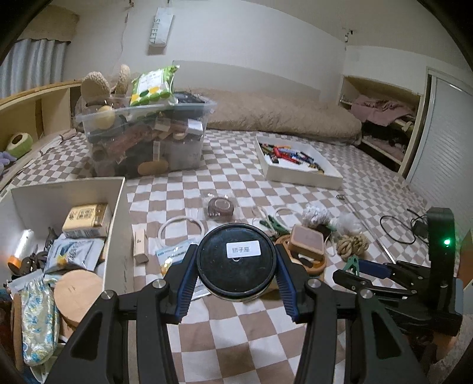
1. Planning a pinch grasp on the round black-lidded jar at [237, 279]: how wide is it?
46 millimeters
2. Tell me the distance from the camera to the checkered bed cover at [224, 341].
It's 165 millimeters away.
